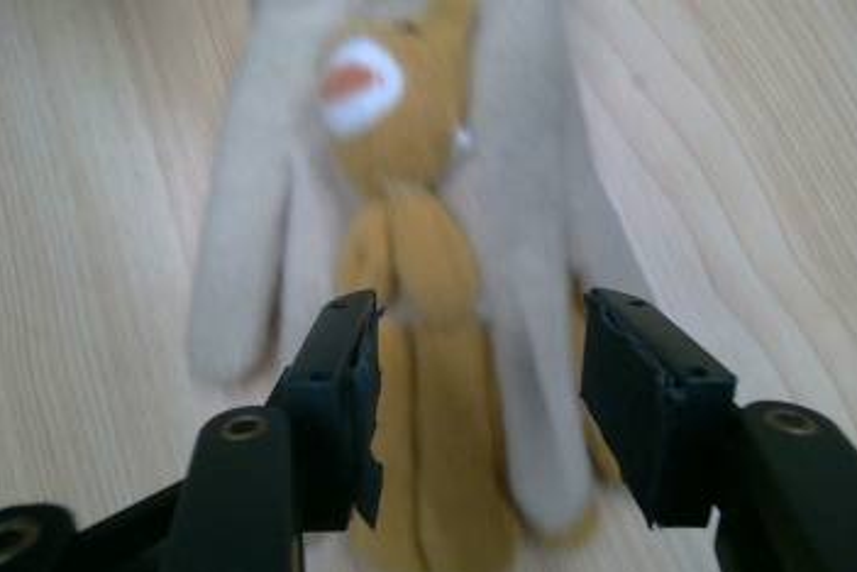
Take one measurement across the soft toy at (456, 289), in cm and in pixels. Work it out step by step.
Physical size ≈ 12.9 cm
Edge pixels: (194, 289), (645, 289)
Apparent size = 645 - 194 = 451 px
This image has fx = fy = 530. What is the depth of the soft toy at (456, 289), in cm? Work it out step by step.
Distance = focal length · physical size / apparent size = 530 · 12.9 / 451 = 15.2 cm
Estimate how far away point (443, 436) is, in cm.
12.9
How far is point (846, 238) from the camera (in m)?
0.164
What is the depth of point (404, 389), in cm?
12.8
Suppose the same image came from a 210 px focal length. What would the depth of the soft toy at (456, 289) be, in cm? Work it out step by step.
Distance = focal length · physical size / apparent size = 210 · 12.9 / 451 = 6.0 cm
